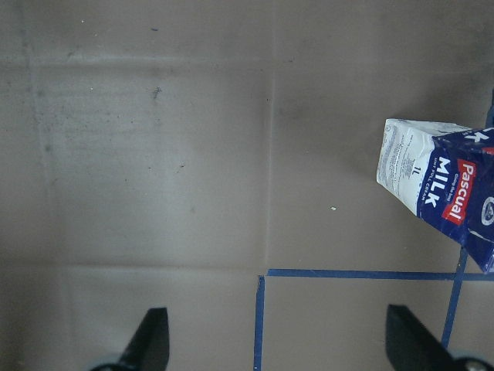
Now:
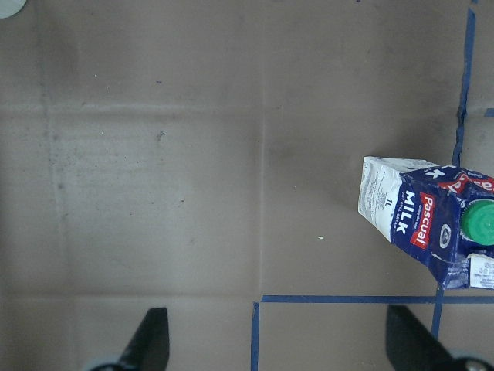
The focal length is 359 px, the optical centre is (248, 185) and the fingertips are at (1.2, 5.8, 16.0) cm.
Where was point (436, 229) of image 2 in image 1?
[476, 202]
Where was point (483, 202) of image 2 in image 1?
out of view
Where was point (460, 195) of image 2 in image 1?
out of view
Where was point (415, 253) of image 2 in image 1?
[448, 230]
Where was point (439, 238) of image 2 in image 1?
[481, 213]
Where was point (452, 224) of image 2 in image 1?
out of view
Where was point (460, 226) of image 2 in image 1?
out of view
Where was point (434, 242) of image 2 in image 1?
[472, 217]
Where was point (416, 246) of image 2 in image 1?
[449, 221]
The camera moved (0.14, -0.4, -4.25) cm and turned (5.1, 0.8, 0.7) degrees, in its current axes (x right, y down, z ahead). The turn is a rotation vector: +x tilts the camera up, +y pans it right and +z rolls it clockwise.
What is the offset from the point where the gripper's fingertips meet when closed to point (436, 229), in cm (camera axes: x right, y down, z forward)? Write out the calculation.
Same point in image 1: (476, 202)
Lens distortion: small
Corrected for the turn = (476, 202) rotated by (-5.1, -0.8, -0.7) degrees = (471, 231)
Disparity in x = 471 - 436 = 35 px
Pixels from centre = 471 - 248 = 223 px
Depth = (focal length * move right - pixels from centre * move ahead) / disparity = (359 * 0.14 - 223 * (-4.25)) / 35 = (50.26 - (-947.75)) / 35 = 998.01 / 35 = 28.5 cm
Right of the camera = (x - centre x) * depth / focal length = (436 - 248) * 28.5 / 359 = 14.9 cm
Down from the camera = (y - centre y) * depth / focal length = (229 - 185) * 28.5 / 359 = 3.5 cm
Offset = (right, down, depth) - fingertips = (14.9, 3.5, 28.5) - (1.2, 5.8, 16.0) = (13.7, -2.3, 12.5) cm
Would closing now pinch that exact spot? no
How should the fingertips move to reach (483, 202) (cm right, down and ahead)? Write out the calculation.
Same point in image 1: out of view, so can't triangulate
Estimated depth ~ 25.1 cm
Right of the camera = (x - centre x) * depth / focal length = (483 - 248) * 25.1 / 359 = 16.4 cm
Down from the camera = (y - centre y) * depth / focal length = (202 - 185) * 25.1 / 359 = 1.2 cm
Offset = (right, down, depth) - fingertips = (16.4, 1.2, 25.1) - (1.2, 5.8, 16.0) = (15.2, -4.6, 9.1) cm
Would closing now pinch that exact spot? no
